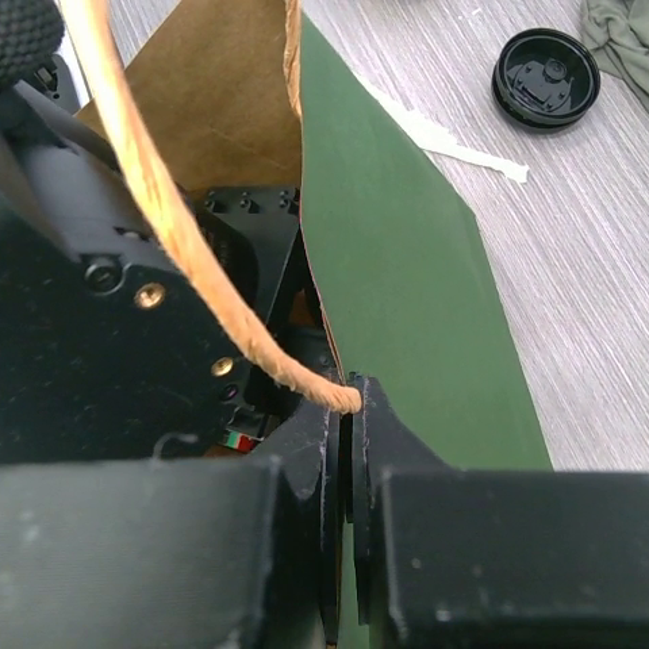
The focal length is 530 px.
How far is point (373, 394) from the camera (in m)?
0.123
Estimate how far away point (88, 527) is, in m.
0.032
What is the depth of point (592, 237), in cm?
44.1
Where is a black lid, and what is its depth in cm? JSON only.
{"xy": [545, 73], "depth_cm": 46.4}
